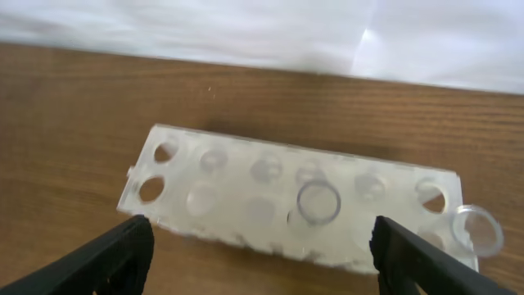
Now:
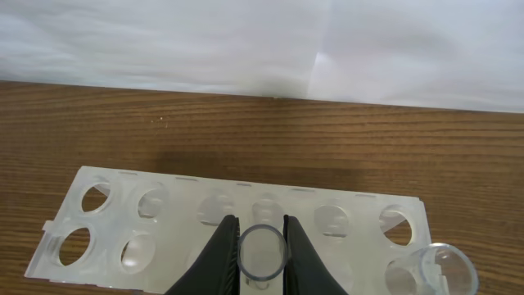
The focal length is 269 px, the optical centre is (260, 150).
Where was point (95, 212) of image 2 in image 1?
[166, 164]
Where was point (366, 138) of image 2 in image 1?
[406, 118]
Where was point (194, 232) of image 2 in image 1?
[247, 188]
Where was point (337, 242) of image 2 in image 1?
[373, 207]
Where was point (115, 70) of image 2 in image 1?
[169, 42]
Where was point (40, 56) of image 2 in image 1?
[105, 28]
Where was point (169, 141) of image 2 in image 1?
[217, 110]
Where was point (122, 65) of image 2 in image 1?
[176, 38]
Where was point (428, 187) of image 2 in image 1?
[466, 170]
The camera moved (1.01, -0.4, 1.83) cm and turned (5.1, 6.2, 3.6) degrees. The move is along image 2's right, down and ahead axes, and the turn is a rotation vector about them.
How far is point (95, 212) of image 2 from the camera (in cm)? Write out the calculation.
Same point in image 1: (166, 164)
Lens distortion: small
Corrected for the turn = (166, 164) rotated by (-5.1, -6.2, -3.6) degrees = (133, 197)
Shift in x = 133 − 95 = 38 px
Pixels from centre = 133 − 260 = -127 px
Depth = (focal length × move right − pixels from centre × move ahead) / shift = (269 × 1.01 − (-127) × 1.83) / 38 = (271.69 − (-232.41)) / 38 = 504.1 / 38 = 13.3 cm
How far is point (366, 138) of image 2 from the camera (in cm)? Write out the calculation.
Same point in image 1: (406, 118)
Lens distortion: small
Corrected for the turn = (406, 118) rotated by (-5.1, -6.2, -3.6) degrees = (368, 135)
Shift in y = 135 − 138 = -3 px, too small to triangulate
Estimated depth ≈ 26.3 cm
